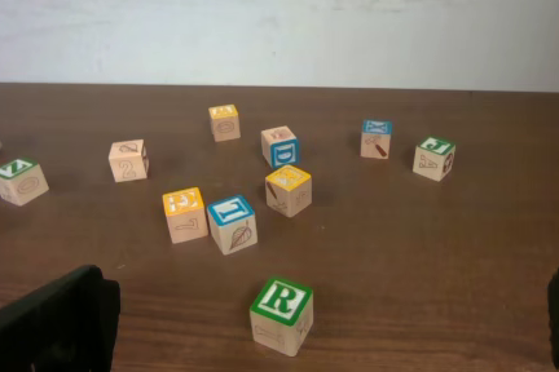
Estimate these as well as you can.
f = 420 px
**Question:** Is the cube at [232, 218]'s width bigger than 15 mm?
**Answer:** yes

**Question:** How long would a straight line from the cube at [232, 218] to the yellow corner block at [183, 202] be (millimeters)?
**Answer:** approximately 48 mm

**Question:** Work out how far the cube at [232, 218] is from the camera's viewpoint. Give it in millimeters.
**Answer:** approximately 327 mm

